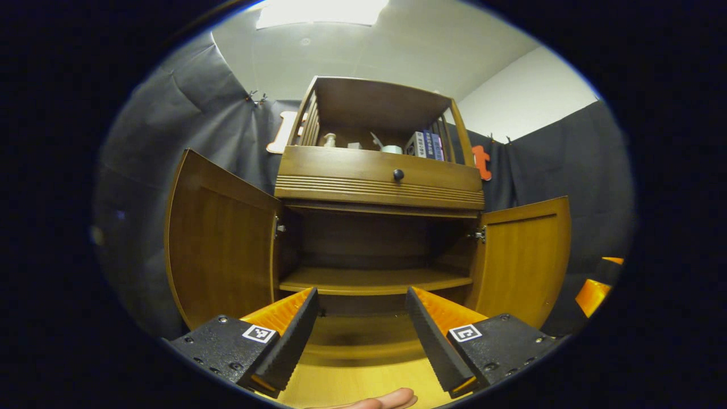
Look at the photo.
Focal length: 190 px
Let me check the distance from the wooden shoe cabinet located at 380,176 to the surface at 276,184. Reply in plain English.
Answer: ~8.8 in
The surface at 476,196 and the inner shelf located at 375,279: which is further from the camera? Reply in plain English.
Answer: The inner shelf located at 375,279 is farther.
Is the camera more than 7 in away from the wooden shoe cabinet located at 380,176?
Answer: yes
Find the distance between the surface at 364,224 and the camera. Reply in plain English.
Answer: 28.0 in.
Work out whether the surface at 276,184 or the surface at 349,219 is the more distant one. Reply in plain English.
Answer: The farther one is the surface at 349,219.
